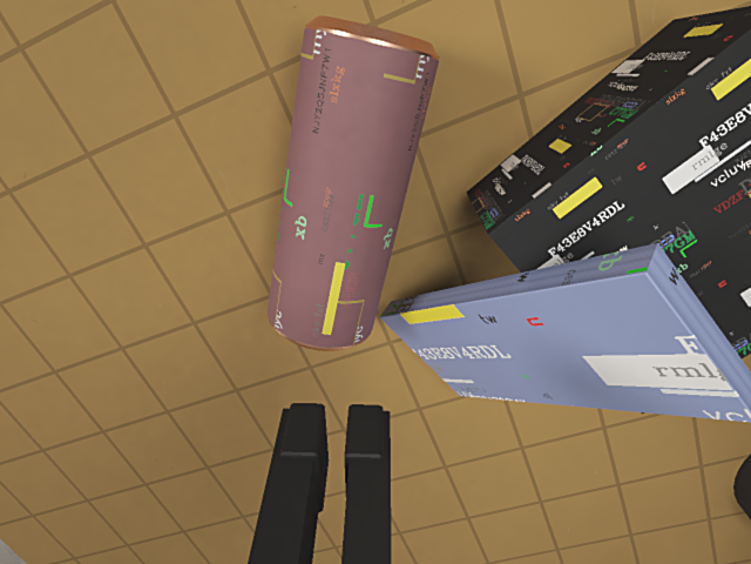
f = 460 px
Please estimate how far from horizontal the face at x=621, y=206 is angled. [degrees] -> 0
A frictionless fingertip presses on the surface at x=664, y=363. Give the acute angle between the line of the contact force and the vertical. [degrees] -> 43
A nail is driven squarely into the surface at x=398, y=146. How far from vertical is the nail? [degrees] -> 44
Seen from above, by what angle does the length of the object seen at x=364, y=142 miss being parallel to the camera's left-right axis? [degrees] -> 78
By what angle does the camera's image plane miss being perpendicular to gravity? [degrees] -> 25
